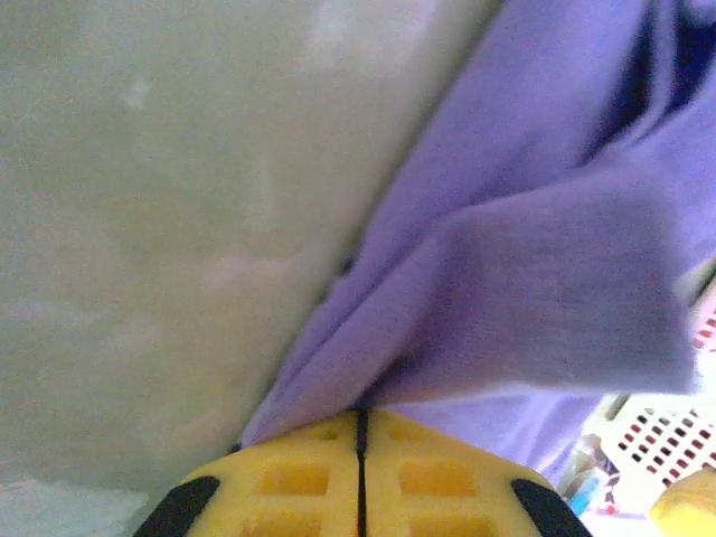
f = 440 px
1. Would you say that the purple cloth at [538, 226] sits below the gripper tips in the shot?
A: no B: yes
A
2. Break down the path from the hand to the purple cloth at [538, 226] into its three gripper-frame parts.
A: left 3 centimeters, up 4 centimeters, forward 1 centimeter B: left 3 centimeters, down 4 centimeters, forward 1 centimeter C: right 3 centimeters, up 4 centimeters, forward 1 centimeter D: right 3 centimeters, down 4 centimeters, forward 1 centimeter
C
